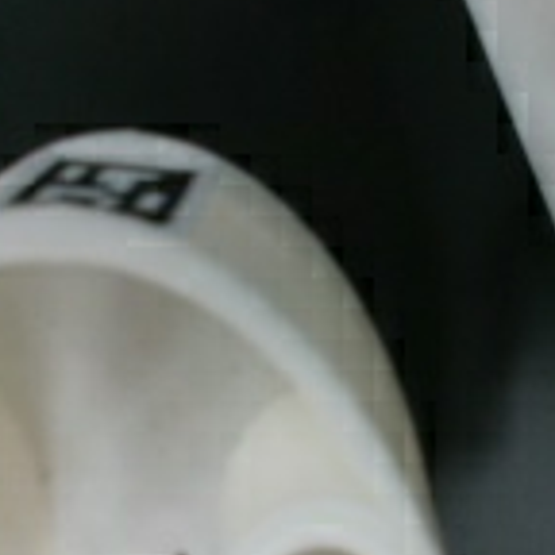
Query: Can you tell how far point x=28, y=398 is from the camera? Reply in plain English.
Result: In camera coordinates, point x=28, y=398 has a depth of 9 cm.
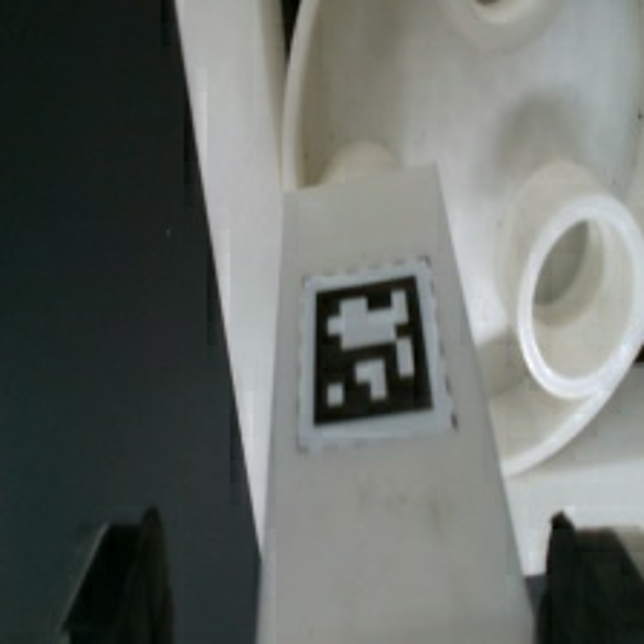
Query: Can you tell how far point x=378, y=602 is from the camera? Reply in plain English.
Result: In camera coordinates, point x=378, y=602 has a depth of 6 cm.
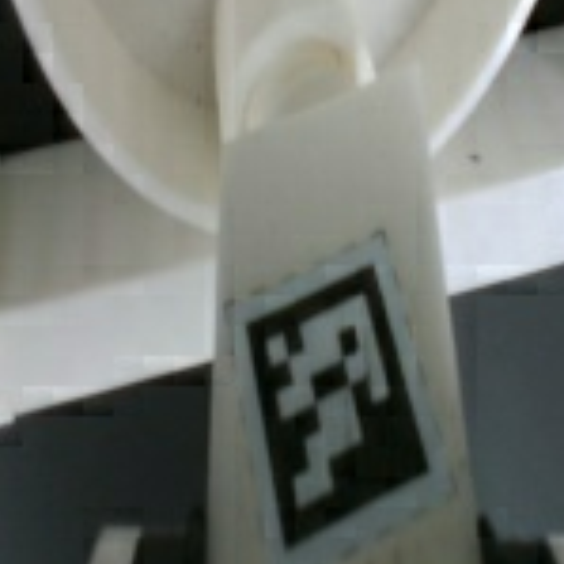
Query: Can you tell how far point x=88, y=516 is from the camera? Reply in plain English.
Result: In camera coordinates, point x=88, y=516 has a depth of 22 cm.
